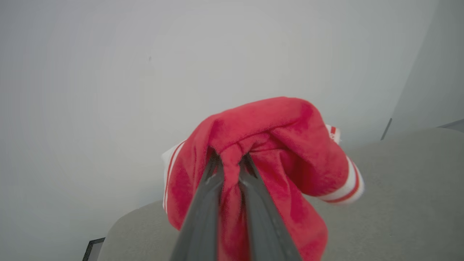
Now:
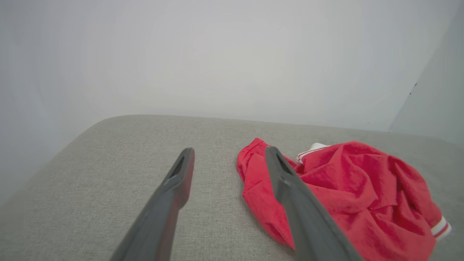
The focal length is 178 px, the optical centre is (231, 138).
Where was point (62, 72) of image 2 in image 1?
[52, 180]
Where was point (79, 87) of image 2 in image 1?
[73, 186]
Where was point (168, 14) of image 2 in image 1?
[133, 103]
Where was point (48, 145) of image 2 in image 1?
[66, 238]
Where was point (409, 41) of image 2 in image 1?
[395, 41]
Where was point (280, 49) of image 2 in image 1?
[259, 95]
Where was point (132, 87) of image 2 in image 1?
[124, 173]
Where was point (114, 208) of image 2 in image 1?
out of view
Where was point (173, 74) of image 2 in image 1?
[159, 151]
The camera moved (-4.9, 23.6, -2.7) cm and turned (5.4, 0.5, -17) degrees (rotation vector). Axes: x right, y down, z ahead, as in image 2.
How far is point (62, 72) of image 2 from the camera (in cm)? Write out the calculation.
In image 1: (52, 180)
Lens distortion: too large to triangulate
Depth by eye ≈ 57.8 cm
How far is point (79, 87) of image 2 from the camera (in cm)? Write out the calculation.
In image 1: (73, 186)
Lens distortion: too large to triangulate
Depth by eye ≈ 60.8 cm
